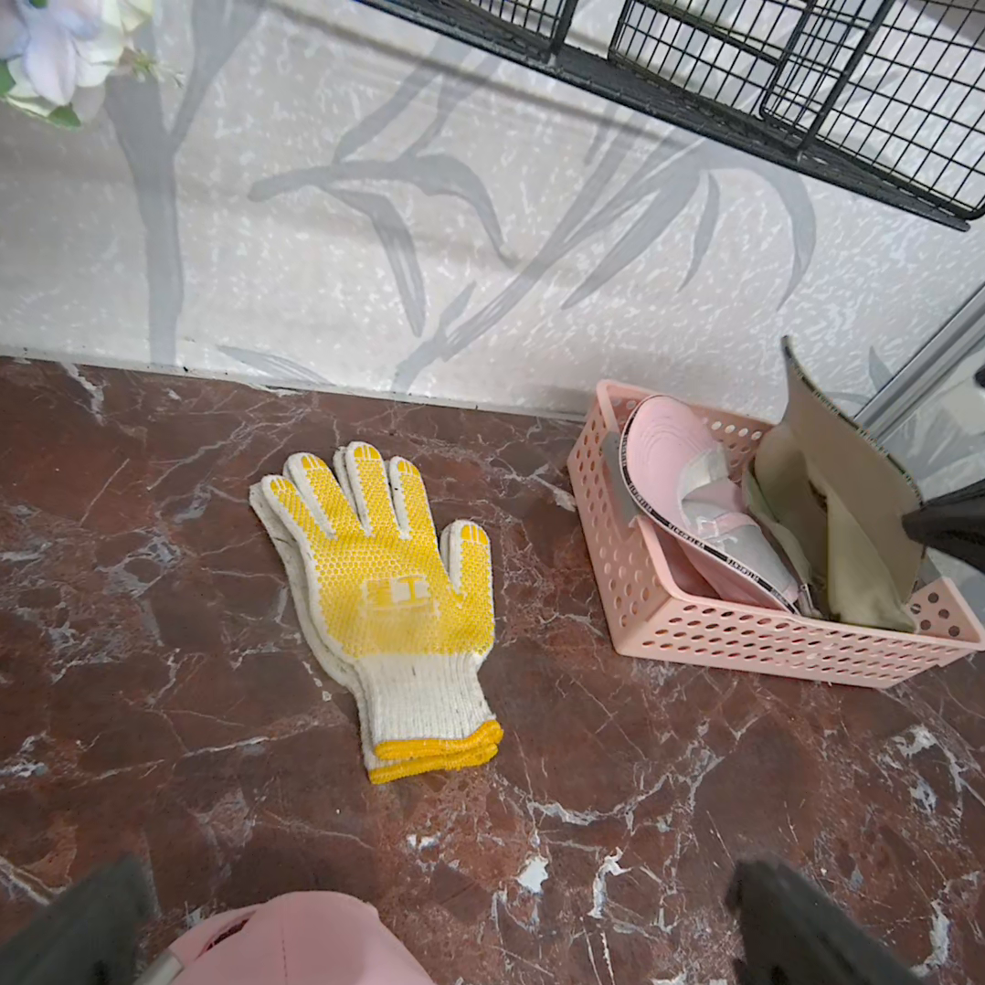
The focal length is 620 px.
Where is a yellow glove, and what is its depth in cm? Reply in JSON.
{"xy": [398, 596], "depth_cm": 40.4}
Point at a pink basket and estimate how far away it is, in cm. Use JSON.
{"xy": [672, 626], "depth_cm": 42.0}
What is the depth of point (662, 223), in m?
0.525
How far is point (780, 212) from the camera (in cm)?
54.5
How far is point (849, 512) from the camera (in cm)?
43.8
